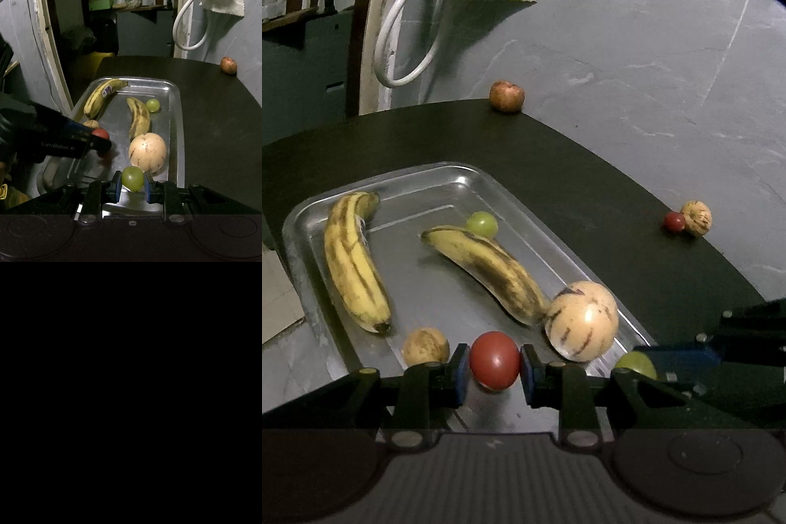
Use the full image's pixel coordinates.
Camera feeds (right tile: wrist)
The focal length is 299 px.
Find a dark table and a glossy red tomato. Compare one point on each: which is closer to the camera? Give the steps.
Dark table: pixel (592, 193), depth ≈ 36.7 cm
Glossy red tomato: pixel (495, 366), depth ≈ 14.7 cm
Compare the depths: 14.7 < 36.7
Closer to the camera: glossy red tomato
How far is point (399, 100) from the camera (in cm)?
64.6
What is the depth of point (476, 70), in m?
0.529
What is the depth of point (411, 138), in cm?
34.8
